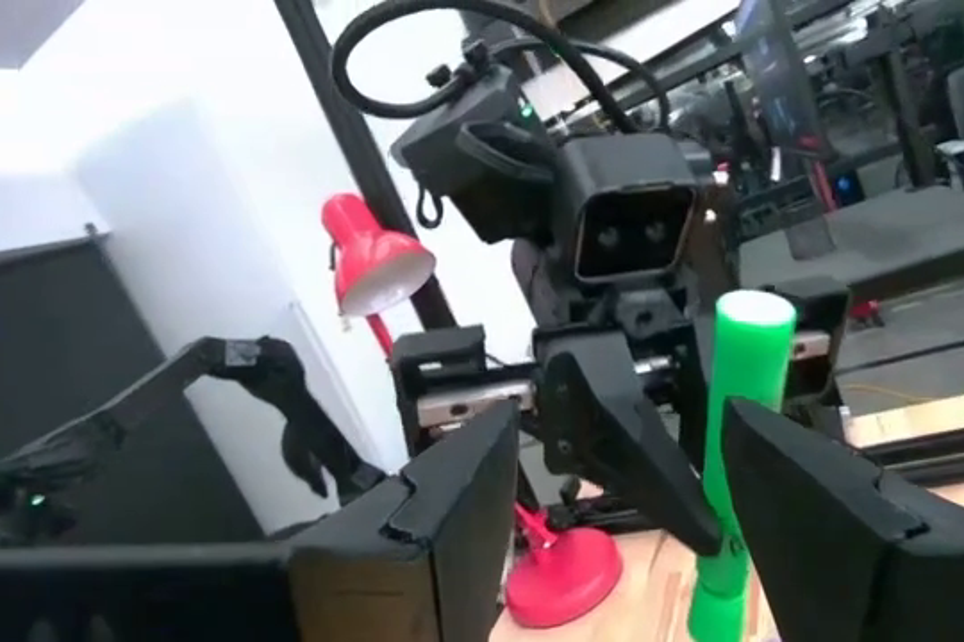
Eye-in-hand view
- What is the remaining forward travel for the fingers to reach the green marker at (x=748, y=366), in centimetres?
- 3.0 cm.
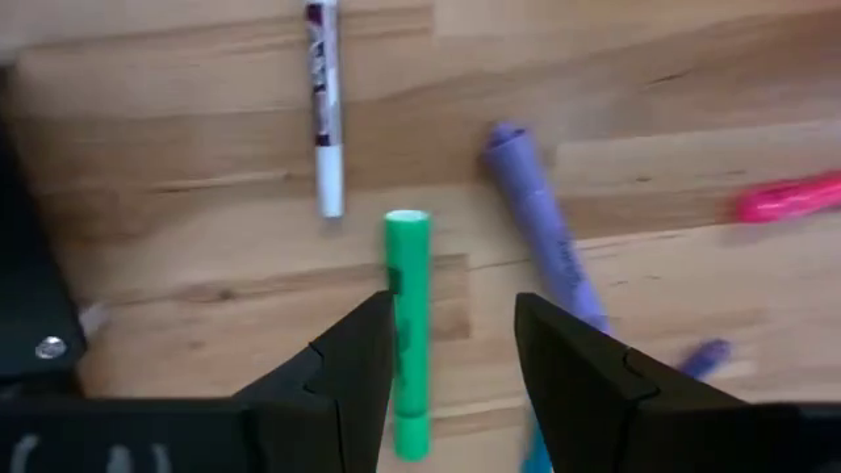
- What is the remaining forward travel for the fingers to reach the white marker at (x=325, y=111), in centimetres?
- 6.7 cm.
